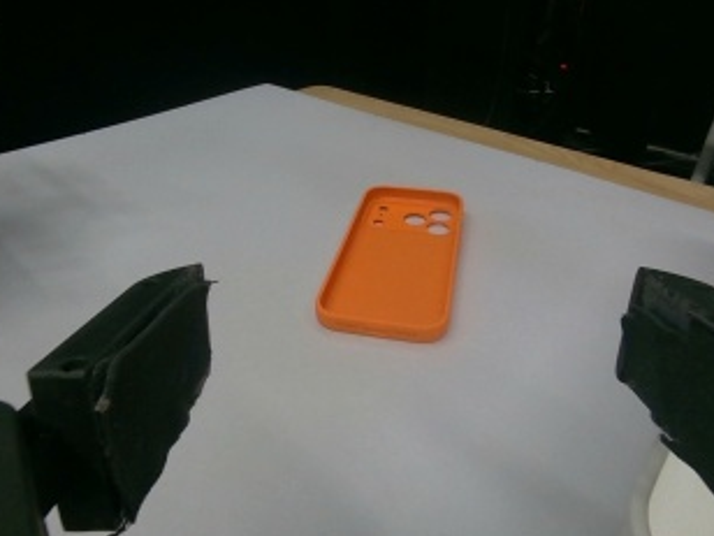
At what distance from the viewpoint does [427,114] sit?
62.9 centimetres

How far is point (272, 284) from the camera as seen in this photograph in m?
0.313

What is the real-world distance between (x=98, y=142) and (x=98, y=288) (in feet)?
0.871

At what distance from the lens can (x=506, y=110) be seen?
5.342 feet

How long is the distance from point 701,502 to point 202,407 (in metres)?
0.209

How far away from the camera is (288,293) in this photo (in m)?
0.306

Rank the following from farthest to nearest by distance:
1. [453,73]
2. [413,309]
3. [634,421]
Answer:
[453,73], [413,309], [634,421]

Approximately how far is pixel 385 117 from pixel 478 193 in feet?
0.816

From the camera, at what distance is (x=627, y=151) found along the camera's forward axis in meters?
1.769

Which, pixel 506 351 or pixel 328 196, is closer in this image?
pixel 506 351

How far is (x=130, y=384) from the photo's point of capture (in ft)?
0.214

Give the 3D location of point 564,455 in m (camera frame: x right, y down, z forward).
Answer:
(0.087, 0.079, 0.210)

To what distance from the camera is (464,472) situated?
20.6 cm

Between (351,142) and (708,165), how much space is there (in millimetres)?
1472

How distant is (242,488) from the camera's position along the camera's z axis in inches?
7.99

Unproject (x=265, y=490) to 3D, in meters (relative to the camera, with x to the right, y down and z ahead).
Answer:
(-0.037, 0.089, 0.202)

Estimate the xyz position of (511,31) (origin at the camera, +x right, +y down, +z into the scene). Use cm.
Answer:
(45.0, -69.0, 145.4)

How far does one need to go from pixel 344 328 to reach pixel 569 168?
333 millimetres

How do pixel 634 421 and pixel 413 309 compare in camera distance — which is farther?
pixel 413 309

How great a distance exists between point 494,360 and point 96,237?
0.944ft

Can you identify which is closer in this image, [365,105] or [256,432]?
[256,432]

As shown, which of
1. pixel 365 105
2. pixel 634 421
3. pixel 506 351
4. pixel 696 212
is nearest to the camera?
pixel 634 421

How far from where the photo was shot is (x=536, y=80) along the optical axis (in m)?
1.817
